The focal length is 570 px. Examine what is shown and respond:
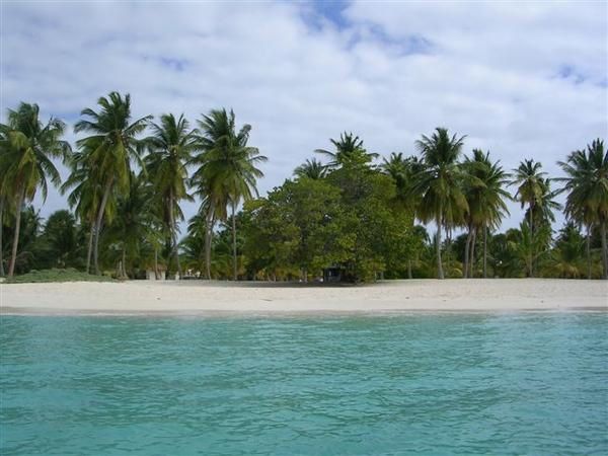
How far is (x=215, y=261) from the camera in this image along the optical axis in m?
54.8

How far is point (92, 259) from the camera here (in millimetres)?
46906

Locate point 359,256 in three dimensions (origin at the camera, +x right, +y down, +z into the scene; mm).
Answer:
(3077, 1609, 31859)

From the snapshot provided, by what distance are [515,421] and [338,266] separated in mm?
27255

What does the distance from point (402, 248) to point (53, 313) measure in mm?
19163

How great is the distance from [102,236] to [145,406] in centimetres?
3919

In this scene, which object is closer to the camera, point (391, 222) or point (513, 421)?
point (513, 421)

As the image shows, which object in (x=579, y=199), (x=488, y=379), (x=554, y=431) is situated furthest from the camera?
(x=579, y=199)

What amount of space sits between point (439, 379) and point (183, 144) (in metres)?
33.7

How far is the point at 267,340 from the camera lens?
1378 cm

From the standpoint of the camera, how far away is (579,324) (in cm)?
1703

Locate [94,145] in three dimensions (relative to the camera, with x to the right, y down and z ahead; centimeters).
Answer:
(-1292, -510, 3531)

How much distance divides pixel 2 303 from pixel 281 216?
1513 centimetres

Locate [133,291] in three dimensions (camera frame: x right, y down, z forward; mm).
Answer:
(-7615, 2825, 25500)

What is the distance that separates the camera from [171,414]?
7410 millimetres

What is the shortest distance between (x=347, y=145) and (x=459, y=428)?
35.7m

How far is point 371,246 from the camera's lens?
108 ft

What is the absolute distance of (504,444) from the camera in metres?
6.21

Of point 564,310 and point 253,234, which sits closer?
point 564,310

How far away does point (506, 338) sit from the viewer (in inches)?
555

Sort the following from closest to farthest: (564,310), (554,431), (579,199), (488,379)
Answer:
(554,431)
(488,379)
(564,310)
(579,199)

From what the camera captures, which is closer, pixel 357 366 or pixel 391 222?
pixel 357 366

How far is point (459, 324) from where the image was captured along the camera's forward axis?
17.2m
